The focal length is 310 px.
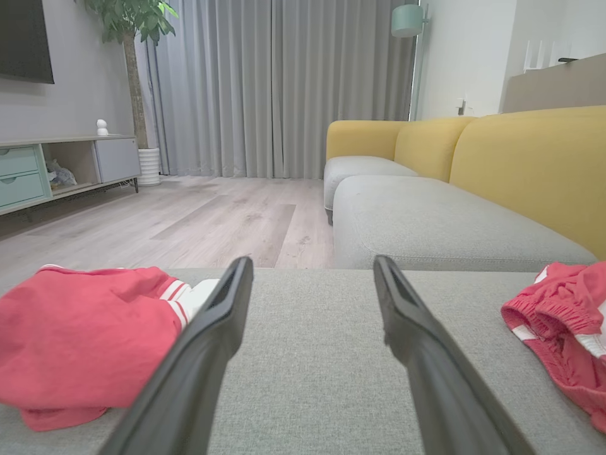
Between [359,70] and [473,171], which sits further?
[359,70]

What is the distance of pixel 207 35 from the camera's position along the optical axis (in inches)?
134.37

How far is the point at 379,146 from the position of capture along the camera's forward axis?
2.79m

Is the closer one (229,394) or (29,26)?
(229,394)

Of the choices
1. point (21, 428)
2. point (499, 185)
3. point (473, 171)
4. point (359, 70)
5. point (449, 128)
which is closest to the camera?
point (21, 428)

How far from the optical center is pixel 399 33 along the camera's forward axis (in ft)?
9.53

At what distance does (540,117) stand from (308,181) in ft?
8.64

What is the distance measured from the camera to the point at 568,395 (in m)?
0.22

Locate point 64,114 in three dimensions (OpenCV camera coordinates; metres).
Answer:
(-1.840, -0.872, 2.407)

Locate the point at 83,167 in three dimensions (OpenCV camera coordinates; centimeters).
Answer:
(-162.7, -44.2, 230.8)

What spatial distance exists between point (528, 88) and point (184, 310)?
186.2cm

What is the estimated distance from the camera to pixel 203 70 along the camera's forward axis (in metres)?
3.51

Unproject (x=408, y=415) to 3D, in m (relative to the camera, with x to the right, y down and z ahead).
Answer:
(0.078, 0.140, 0.219)

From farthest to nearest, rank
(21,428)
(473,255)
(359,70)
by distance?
1. (359,70)
2. (473,255)
3. (21,428)

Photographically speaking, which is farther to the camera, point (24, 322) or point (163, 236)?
point (163, 236)

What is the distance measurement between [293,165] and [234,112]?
0.90m

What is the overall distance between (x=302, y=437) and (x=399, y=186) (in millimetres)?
1167

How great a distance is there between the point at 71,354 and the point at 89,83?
3.21 metres

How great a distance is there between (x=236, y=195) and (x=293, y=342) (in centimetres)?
254.4

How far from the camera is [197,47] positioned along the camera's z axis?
135.72 inches

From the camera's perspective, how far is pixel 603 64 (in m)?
1.05

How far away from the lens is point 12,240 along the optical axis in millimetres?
1633

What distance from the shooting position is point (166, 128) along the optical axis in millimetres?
3686
